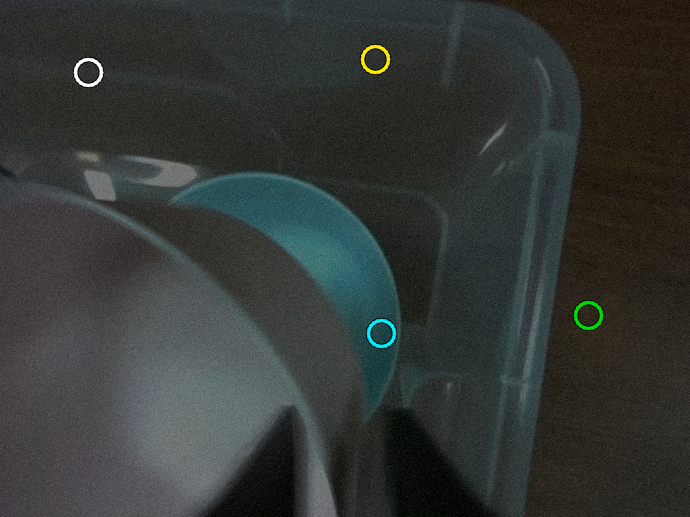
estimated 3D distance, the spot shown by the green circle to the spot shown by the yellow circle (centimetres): 17.2
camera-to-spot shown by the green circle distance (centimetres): 23.0
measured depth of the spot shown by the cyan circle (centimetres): 17.1
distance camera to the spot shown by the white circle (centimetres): 25.7
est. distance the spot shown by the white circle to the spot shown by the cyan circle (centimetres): 21.9
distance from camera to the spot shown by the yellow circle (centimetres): 13.3
